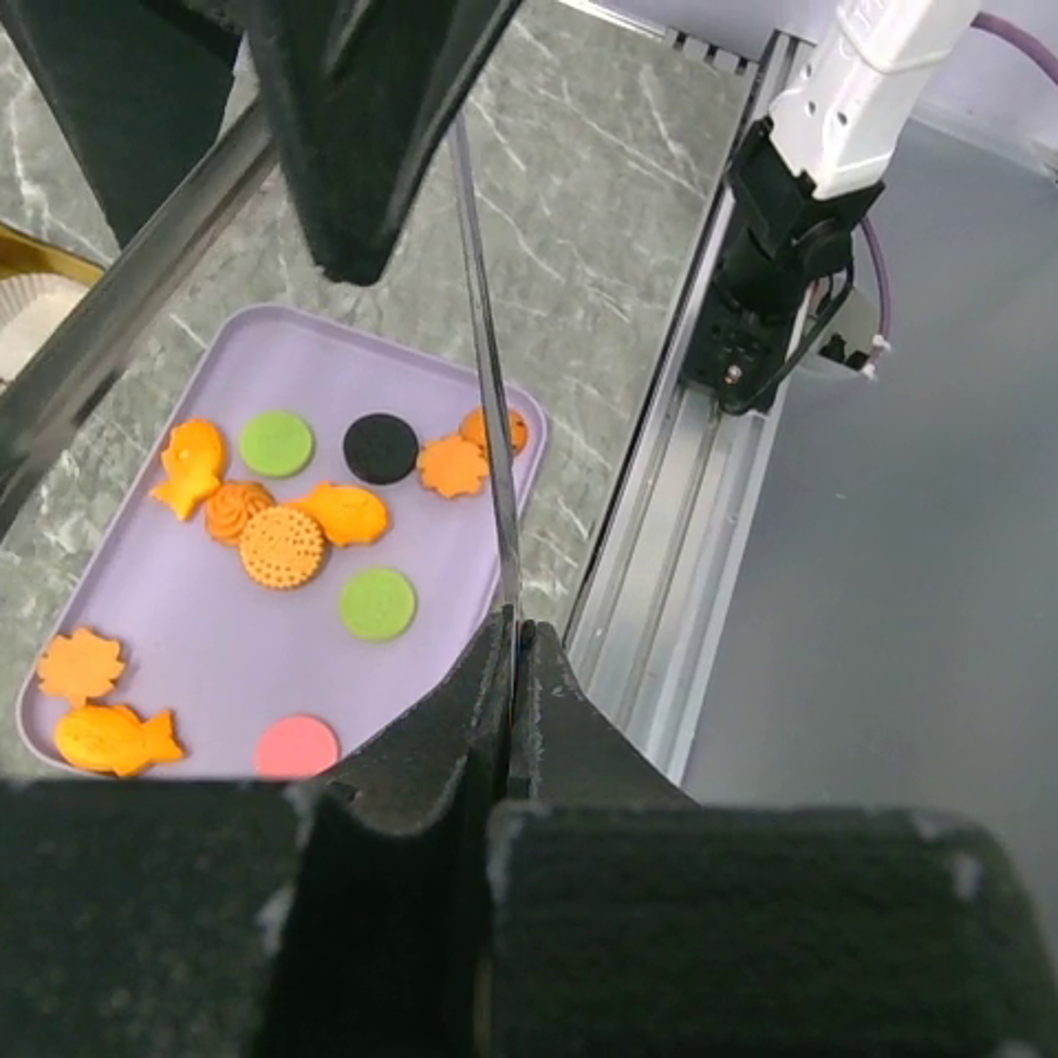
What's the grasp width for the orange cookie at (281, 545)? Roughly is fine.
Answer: 5 centimeters.
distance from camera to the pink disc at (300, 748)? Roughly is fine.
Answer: 47 centimeters.
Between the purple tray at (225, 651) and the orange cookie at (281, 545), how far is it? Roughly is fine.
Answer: 7 centimeters.
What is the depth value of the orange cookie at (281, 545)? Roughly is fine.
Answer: 50 centimeters.
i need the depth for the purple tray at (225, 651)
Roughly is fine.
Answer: 49 centimeters.
